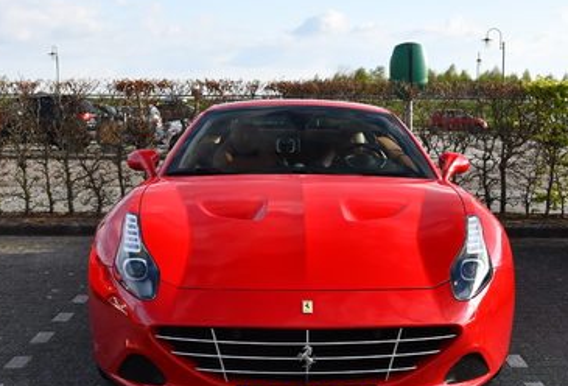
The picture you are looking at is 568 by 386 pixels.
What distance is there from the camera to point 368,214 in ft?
13.0

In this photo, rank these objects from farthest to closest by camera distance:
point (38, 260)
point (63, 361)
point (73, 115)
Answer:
1. point (73, 115)
2. point (38, 260)
3. point (63, 361)

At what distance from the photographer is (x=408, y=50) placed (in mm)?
10412

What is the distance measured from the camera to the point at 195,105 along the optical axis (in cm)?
1052

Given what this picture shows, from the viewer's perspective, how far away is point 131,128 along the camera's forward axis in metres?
10.0

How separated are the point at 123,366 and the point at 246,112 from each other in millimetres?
2266

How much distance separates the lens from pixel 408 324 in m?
3.31

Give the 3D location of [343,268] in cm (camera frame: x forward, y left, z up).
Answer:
(353, -26, -34)

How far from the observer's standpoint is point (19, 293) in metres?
6.42

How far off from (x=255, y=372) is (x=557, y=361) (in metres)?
2.14

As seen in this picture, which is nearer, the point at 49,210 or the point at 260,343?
the point at 260,343

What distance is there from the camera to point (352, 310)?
10.9 ft

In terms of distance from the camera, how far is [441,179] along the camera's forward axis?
15.4 feet

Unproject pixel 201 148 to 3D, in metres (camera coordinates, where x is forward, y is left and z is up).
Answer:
(5.02, 0.51, 0.27)

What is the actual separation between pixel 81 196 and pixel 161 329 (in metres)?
7.00

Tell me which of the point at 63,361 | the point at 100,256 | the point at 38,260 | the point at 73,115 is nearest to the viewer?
the point at 100,256

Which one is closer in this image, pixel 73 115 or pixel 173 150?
pixel 173 150

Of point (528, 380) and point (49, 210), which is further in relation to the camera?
point (49, 210)

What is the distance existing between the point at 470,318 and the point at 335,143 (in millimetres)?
1839

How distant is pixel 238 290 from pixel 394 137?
2.03 m

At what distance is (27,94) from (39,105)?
19cm

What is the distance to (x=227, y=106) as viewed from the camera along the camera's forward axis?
5546mm

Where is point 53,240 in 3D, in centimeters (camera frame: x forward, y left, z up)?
(897, 252, -53)
